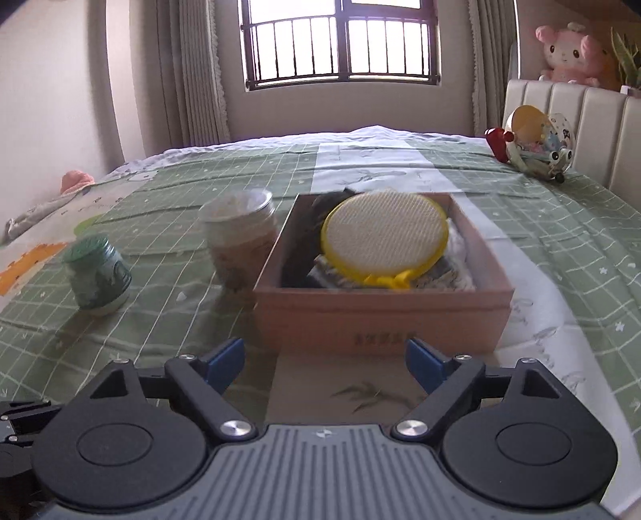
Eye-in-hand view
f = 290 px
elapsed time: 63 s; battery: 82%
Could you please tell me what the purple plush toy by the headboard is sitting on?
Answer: The plush toy is pink, not purple.
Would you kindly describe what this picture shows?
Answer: A gripper faces a bed with a green and white cover, on which sit a pink box of items and a couple of containers, with a window behind.
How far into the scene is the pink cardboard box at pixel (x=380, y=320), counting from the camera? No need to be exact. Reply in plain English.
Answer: The camera is 21 cm from the pink cardboard box at pixel (x=380, y=320).
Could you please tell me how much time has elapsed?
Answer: The elapsed time is 63 seconds.
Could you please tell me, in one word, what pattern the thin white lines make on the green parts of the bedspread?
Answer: Grid
